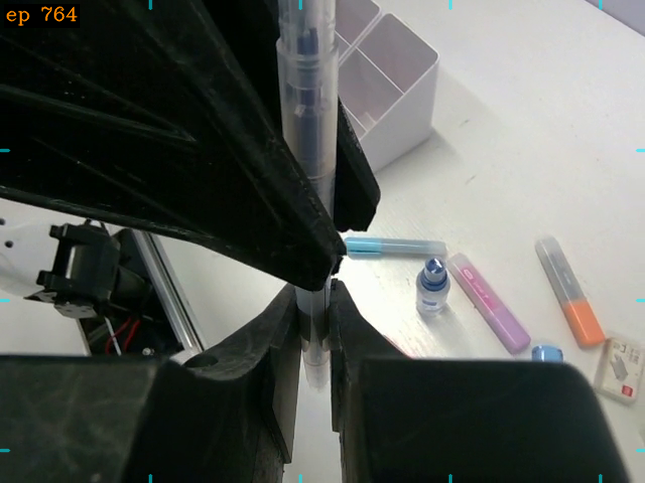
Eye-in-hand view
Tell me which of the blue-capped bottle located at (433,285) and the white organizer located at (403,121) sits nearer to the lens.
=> the blue-capped bottle
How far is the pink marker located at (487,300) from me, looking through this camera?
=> about 41.7 cm
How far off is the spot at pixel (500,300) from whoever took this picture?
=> about 41.6 cm
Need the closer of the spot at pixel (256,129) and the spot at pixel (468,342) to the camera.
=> the spot at pixel (256,129)
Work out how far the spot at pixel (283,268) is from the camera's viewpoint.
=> about 8.0 cm
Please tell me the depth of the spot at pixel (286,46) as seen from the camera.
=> about 6.9 cm
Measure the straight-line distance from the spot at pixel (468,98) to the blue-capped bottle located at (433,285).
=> about 31.8 cm
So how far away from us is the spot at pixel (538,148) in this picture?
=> about 49.1 cm
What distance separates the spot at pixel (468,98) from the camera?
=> about 53.9 cm
